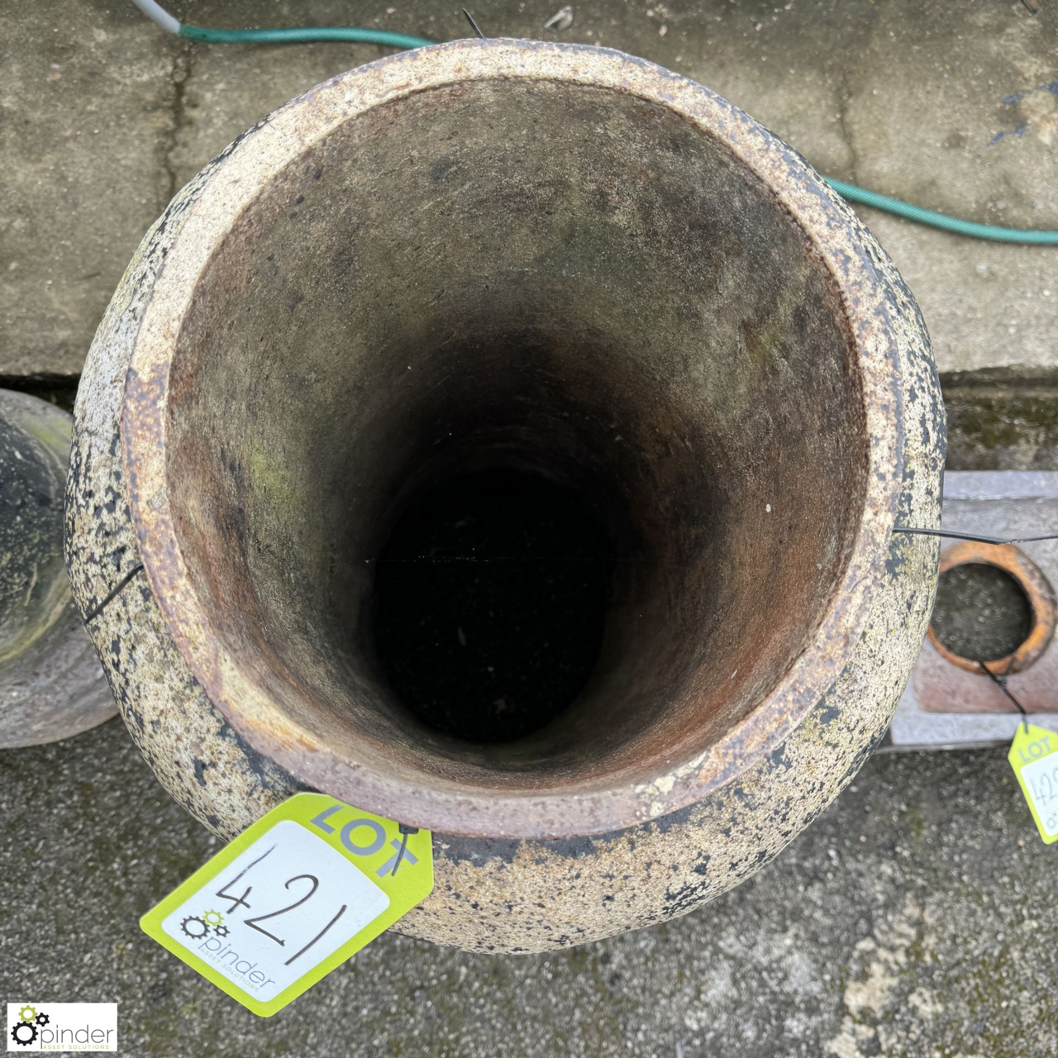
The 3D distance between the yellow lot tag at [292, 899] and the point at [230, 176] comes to 28 centimetres.
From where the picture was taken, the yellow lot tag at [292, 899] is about 46 centimetres away.
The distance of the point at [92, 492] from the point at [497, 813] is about 20 centimetres.
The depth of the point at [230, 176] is 46 centimetres.
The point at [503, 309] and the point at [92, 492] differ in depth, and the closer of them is the point at [92, 492].
